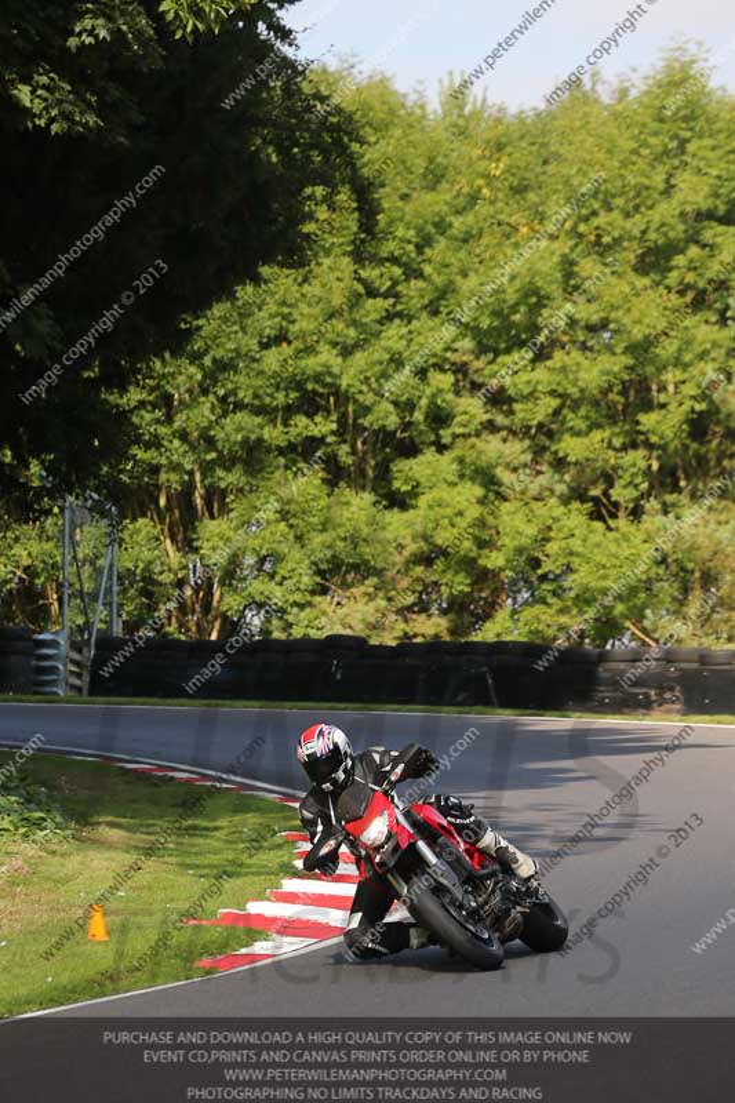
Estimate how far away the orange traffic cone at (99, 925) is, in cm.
1973.4
